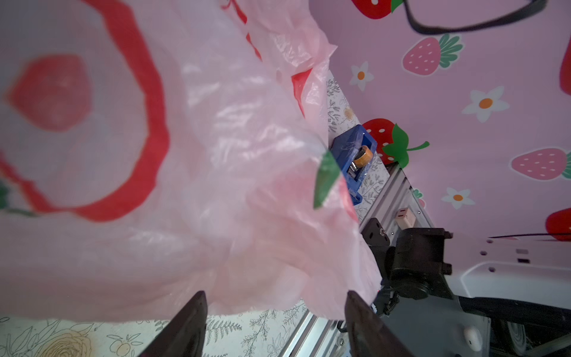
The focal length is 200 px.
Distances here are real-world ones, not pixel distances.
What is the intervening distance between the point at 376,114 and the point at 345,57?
0.517ft

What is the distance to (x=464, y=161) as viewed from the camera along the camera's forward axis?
0.452m

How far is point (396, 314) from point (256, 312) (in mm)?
307

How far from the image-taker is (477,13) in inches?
13.34

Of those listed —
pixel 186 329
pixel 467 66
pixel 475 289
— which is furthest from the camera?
pixel 467 66

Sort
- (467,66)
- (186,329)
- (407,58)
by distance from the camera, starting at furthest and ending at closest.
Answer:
(407,58) → (467,66) → (186,329)

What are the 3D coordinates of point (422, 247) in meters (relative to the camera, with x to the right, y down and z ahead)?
(0.208, 0.082, 0.286)

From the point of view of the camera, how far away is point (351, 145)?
1.195 ft

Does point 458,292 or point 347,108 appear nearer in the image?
point 458,292

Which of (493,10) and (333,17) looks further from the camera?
(333,17)

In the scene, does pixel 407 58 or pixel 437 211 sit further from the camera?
pixel 437 211

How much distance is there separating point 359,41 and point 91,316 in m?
0.638

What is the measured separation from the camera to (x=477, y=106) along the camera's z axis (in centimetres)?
39.5

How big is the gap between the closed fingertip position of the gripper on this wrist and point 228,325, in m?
0.202

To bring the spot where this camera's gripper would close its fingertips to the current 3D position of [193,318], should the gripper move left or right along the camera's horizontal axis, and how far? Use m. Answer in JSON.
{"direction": "left", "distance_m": 0.031}

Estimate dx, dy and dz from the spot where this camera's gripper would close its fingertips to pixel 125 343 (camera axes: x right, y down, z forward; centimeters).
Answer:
(-15.1, 9.5, 10.4)

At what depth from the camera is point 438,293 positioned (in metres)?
0.262

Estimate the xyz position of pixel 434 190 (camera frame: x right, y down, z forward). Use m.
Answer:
(0.413, 0.011, 0.526)

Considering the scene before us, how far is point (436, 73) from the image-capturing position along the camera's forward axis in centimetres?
41.1

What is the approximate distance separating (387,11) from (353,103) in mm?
186

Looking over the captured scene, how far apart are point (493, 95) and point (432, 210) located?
0.287 meters

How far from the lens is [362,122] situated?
0.561 metres

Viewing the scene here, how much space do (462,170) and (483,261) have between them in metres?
0.318

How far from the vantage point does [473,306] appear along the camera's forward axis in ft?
0.816

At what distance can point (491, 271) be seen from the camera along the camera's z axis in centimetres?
22.6

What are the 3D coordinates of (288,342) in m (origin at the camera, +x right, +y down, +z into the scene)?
(0.016, 0.210, 0.287)

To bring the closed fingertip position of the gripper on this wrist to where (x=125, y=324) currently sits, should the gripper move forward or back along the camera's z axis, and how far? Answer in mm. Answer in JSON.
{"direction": "forward", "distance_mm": 107}
